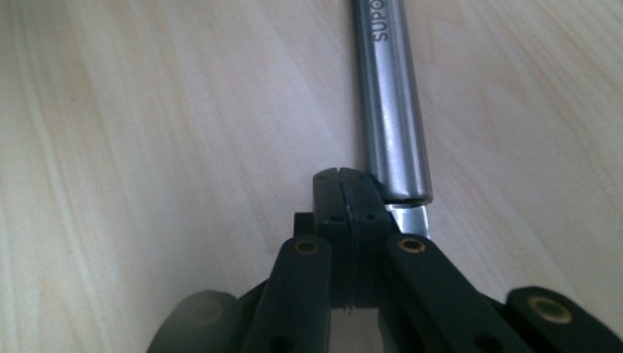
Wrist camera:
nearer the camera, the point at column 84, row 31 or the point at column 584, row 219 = point at column 584, row 219
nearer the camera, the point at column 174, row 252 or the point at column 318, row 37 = point at column 174, row 252
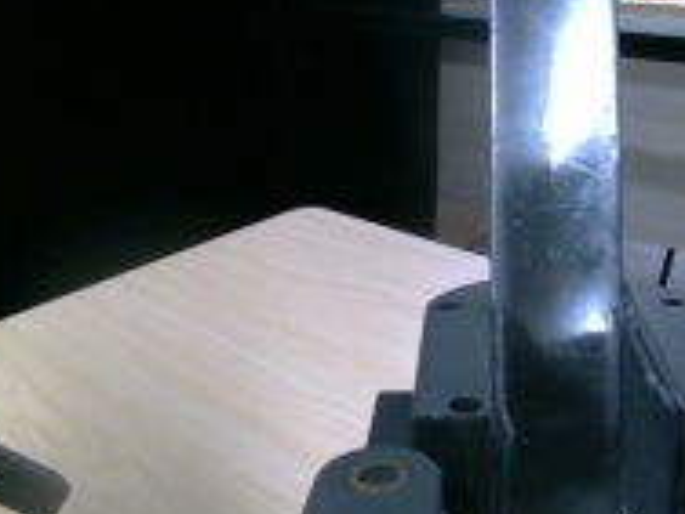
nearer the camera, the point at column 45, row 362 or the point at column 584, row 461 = point at column 584, row 461
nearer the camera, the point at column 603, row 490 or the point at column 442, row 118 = point at column 603, row 490
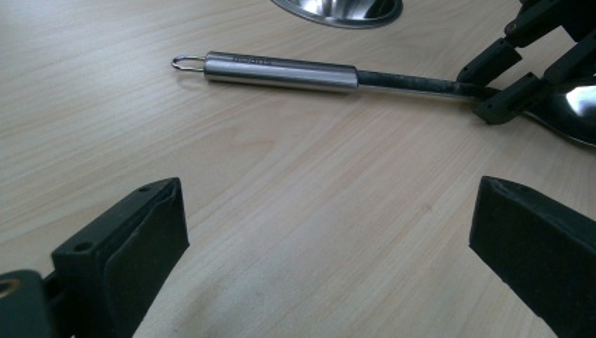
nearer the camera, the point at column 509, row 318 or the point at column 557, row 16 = point at column 509, row 318
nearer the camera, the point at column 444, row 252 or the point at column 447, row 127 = point at column 444, row 252
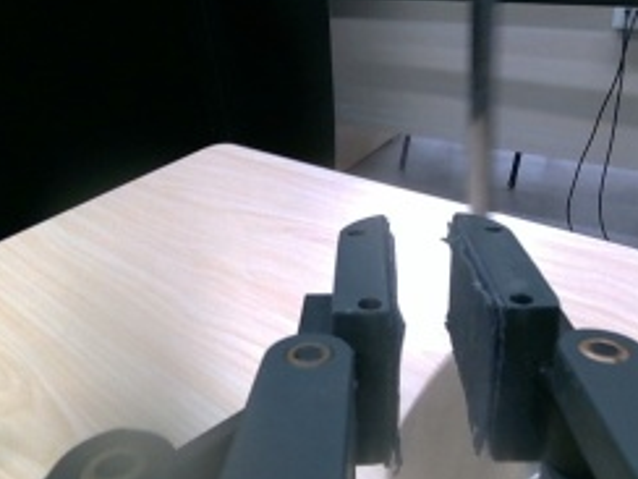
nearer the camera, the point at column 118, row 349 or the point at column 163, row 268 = point at column 118, row 349
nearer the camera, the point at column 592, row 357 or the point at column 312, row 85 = point at column 592, row 357
